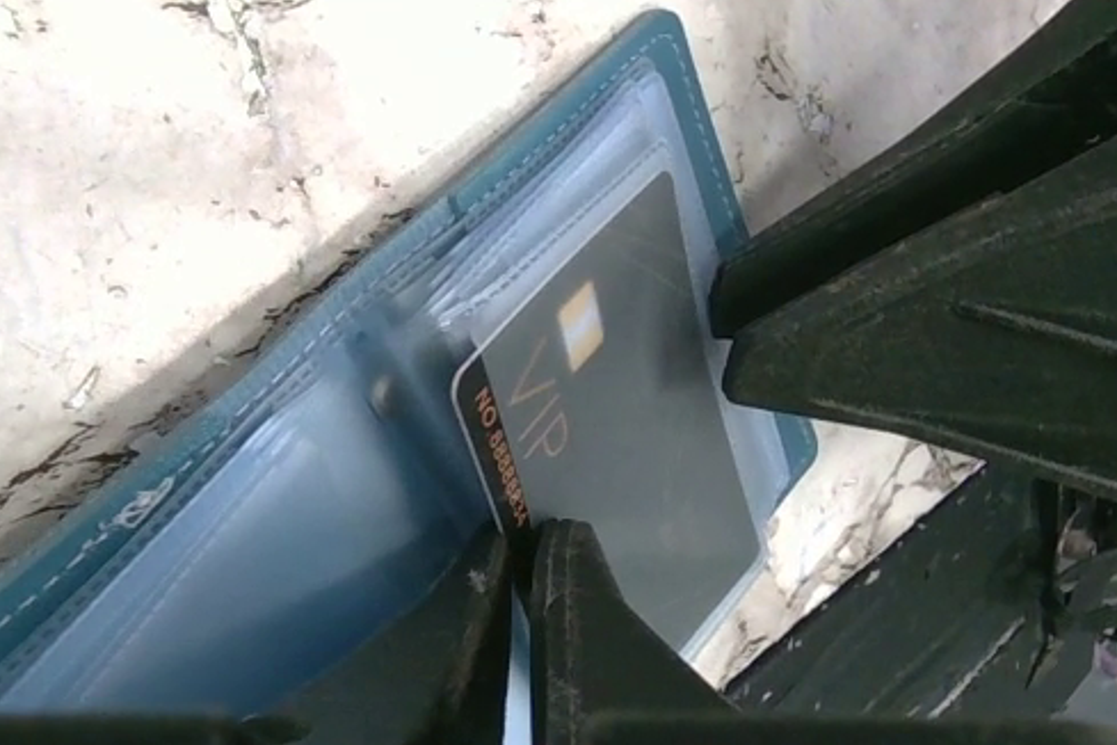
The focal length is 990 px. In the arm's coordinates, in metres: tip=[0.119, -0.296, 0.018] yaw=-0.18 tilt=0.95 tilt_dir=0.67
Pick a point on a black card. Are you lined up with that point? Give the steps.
Black card: at (583, 391)
Going straight down, the gripper lands at: (477, 521)
Gap right in the picture ≈ 0.014 m
Gap up in the picture ≈ 0.021 m
Picture right, in the arm's axes = (cos(yaw), sin(yaw)) = (cos(-0.18), sin(-0.18)) = (0.984, -0.179)
Picture up, in the arm's axes = (-sin(yaw), cos(yaw)) = (0.179, 0.984)
Move = gap right × picture right + gap up × picture up = 0.014 × (0.984, -0.179) + 0.021 × (0.179, 0.984) = (0.018, 0.018) m
Target = tip + move = (0.119, -0.296) + (0.018, 0.018) = (0.137, -0.278) m
Distance to move = √(0.018² + 0.018²) = 0.025 m
Lined up (within 0.02 m)? 0.025 ≥ 0.02, so no
